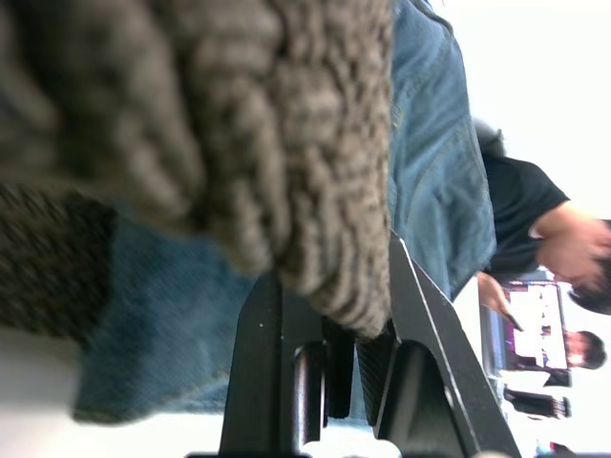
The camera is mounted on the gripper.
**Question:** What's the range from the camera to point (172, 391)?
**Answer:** 10.3cm

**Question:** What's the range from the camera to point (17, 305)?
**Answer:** 8.5cm

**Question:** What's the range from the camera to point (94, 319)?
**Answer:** 9.5cm

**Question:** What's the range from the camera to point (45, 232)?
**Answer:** 8.9cm

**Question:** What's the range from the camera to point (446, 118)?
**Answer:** 29.2cm

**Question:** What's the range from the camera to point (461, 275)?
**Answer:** 36.8cm

